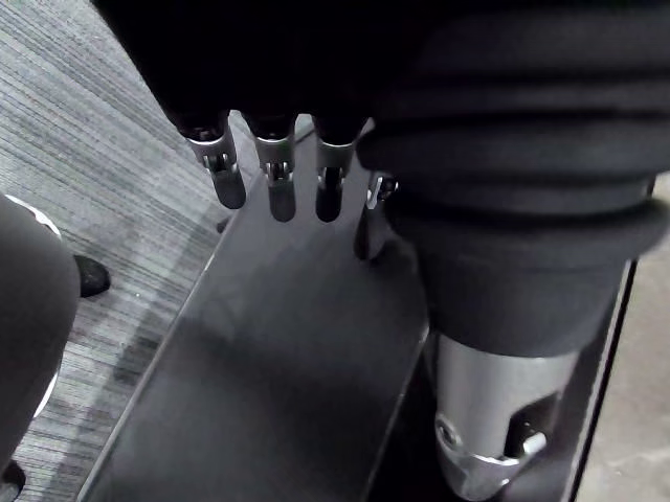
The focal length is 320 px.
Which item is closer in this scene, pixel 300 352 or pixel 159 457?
pixel 300 352

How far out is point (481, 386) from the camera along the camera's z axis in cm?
7.2

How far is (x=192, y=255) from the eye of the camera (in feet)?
1.944

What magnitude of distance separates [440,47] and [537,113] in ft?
0.053

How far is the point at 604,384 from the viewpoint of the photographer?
0.302 ft

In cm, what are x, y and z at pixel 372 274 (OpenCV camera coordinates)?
(1.4, 0.7, 15.9)

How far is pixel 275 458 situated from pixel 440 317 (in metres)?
0.128

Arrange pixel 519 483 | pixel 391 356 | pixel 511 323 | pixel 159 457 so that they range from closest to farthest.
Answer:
pixel 511 323, pixel 519 483, pixel 391 356, pixel 159 457

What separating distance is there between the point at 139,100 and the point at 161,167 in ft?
0.359

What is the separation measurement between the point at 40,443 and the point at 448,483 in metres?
0.668

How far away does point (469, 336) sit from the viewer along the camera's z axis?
0.225ft

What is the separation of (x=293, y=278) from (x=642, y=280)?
0.532 ft

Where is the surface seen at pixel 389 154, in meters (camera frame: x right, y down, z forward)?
(0.008, -0.019, 0.057)

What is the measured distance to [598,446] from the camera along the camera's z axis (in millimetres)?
70

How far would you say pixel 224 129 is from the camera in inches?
5.01

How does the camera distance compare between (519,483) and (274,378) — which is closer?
(519,483)

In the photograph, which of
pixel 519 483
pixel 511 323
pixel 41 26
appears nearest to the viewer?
pixel 511 323

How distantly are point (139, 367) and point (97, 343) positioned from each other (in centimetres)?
7.7

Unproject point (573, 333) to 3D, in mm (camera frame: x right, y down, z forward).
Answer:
(45, 15, 63)

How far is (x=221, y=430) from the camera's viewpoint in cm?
19.5

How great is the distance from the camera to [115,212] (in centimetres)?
52.0

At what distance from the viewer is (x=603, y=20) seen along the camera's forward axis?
0.036 metres

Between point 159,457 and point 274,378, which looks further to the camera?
point 159,457
